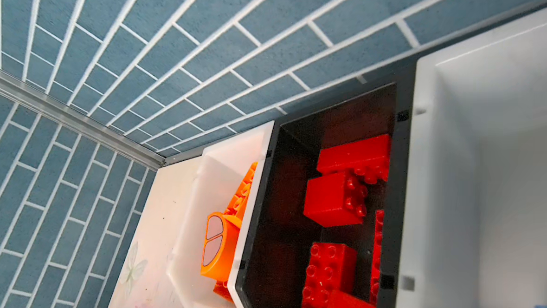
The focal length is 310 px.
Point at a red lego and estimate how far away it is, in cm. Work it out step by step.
Pixel: (336, 193)
Opposite edges: (304, 202), (365, 196)
Size in pixels = sqrt((365 - 304)^2 + (202 - 196)^2) = 61 px
Physical size: about 5.0 cm
Depth = focal length * physical size / size in pixels = 310 * 5.0 / 61 = 25.4 cm
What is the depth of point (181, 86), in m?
0.448
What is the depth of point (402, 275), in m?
0.148
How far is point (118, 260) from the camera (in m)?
0.716
